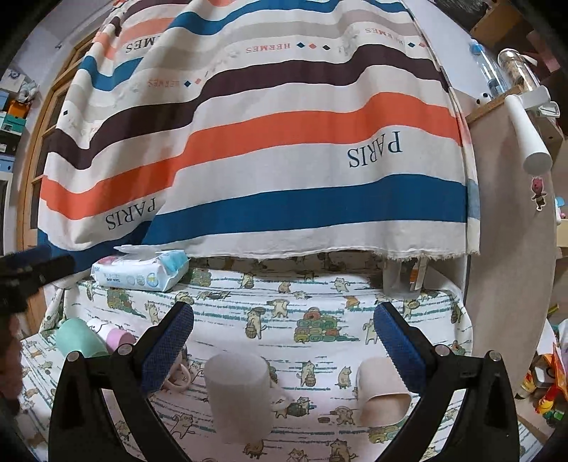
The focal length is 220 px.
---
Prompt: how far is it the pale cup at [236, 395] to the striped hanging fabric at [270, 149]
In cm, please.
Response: 35

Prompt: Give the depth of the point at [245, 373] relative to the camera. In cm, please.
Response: 20

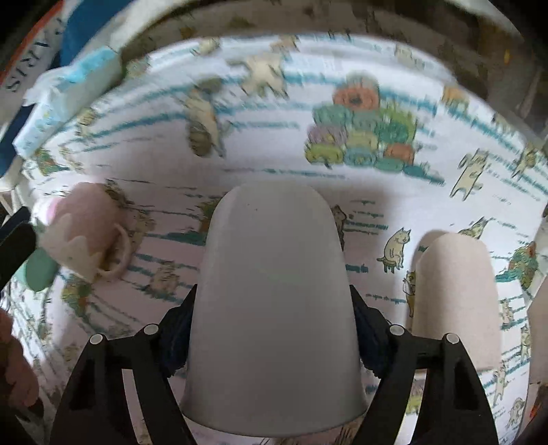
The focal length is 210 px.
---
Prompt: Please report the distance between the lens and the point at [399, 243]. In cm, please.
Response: 14

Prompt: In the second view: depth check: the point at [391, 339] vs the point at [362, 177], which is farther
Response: point at [362, 177]

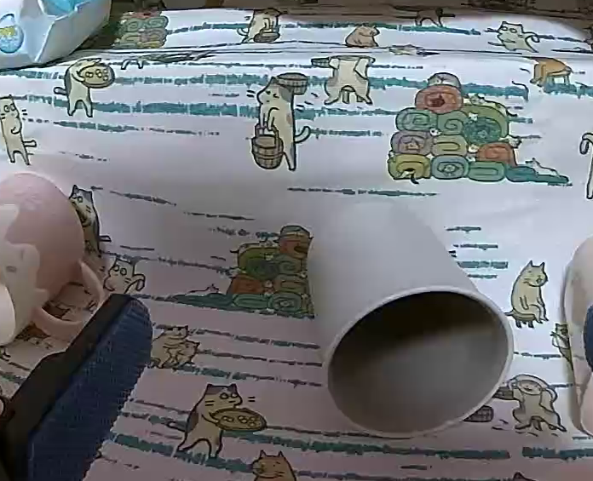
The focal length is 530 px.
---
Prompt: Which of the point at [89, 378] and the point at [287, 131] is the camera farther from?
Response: point at [287, 131]

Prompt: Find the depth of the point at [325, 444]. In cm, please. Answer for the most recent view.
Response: 23

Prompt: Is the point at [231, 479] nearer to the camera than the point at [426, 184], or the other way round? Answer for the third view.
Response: point at [231, 479]

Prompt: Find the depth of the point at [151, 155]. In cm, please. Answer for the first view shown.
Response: 36

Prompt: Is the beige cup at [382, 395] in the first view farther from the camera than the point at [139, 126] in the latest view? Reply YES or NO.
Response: NO.

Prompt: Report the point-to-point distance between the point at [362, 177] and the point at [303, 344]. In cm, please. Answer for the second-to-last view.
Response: 9

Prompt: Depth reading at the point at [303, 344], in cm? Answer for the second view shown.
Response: 7

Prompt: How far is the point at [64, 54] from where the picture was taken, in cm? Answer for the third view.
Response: 33

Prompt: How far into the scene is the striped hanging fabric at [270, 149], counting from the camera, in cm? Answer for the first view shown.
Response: 34

